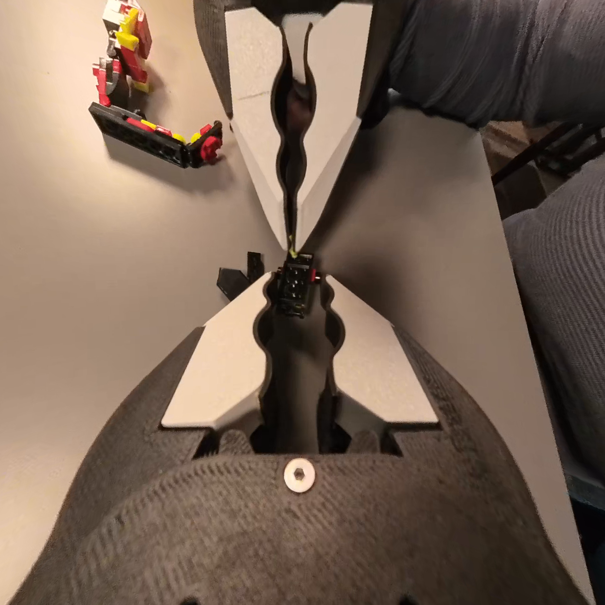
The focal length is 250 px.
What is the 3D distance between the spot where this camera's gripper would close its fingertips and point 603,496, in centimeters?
44.2

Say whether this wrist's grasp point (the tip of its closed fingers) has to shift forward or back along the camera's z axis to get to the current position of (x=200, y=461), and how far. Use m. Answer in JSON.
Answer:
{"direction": "back", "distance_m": 0.100}

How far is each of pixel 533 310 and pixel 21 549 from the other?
0.348m

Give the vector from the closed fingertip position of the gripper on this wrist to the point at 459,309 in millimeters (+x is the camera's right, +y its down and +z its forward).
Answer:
(126, 21, 51)

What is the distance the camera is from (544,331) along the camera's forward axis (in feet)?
0.719

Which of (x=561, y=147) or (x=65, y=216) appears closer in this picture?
(x=65, y=216)

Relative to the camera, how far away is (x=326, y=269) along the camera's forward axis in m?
0.174

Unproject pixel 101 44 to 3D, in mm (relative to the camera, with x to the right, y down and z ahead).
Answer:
(-136, -174, 171)

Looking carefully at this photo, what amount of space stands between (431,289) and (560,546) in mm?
183

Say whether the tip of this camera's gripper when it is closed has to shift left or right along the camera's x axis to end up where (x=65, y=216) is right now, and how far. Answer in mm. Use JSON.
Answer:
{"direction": "left", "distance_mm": 122}

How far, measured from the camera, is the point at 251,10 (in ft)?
0.355

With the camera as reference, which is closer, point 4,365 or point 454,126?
point 4,365

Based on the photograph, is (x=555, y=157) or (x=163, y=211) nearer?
(x=163, y=211)

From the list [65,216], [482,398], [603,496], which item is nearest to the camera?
[65,216]

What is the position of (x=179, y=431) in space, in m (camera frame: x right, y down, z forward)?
(-0.030, 0.032, 0.062)

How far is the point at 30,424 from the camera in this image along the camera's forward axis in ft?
0.335

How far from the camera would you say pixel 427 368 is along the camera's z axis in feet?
0.257

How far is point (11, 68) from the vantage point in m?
0.146

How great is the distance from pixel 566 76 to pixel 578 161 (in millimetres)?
2314

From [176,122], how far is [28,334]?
15.3 cm

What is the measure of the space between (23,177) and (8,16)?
12.0cm

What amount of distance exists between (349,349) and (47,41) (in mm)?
261

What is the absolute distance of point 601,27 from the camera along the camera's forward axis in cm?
20.6

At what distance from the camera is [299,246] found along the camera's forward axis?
132 mm

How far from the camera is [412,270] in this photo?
7.88 inches

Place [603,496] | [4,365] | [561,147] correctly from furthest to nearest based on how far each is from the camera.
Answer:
[561,147] > [603,496] > [4,365]

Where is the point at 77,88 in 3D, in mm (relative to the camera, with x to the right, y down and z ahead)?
(-138, -131, 155)
